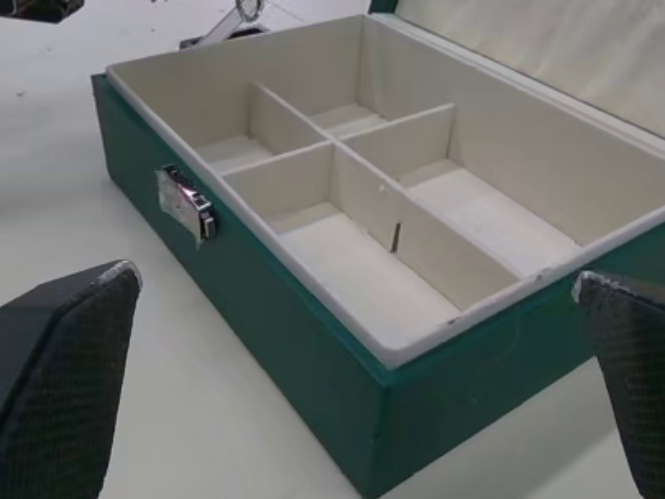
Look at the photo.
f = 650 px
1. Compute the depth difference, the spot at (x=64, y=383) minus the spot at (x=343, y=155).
About -22.9 cm.
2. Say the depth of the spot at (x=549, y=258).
About 29.5 cm.
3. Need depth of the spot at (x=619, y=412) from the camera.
About 9.3 cm.
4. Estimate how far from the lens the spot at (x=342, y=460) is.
About 20.3 cm.
